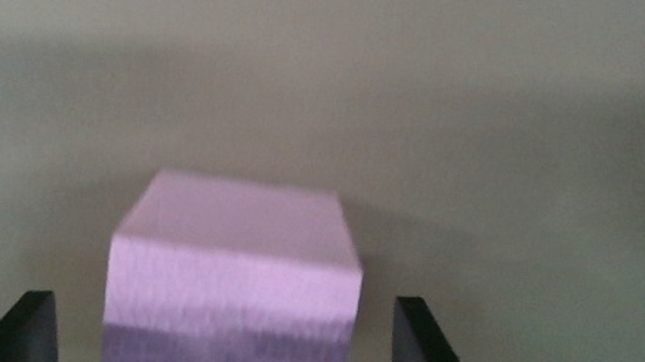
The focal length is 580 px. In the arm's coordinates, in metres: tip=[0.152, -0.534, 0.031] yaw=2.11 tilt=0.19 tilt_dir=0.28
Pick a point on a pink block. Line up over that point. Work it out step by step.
Pink block: at (230, 325)
Going straight down, the gripper lands at: (226, 324)
Error right in the picture ≈ 0.005 m
Error up in the picture ≈ 0.022 m
Picture right, in the arm's axes = (cos(yaw), sin(yaw)) = (cos(2.11), sin(2.11)) = (-0.513, 0.858)
Picture up, in the arm's axes = (-sin(yaw), cos(yaw)) = (-0.858, -0.513)
Move = error right × picture right + error up × picture up = 0.005 × (-0.513, 0.858) + 0.022 × (-0.858, -0.513) = (-0.021, -0.007) m
Target = tip + move = (0.152, -0.534) + (-0.021, -0.007) = (0.131, -0.541) m
Length of the move = √((-0.021)² + (-0.007)²) = 0.022 m
Lined up to begin with (within 0.02 m)? 0.022 ≥ 0.02, so no
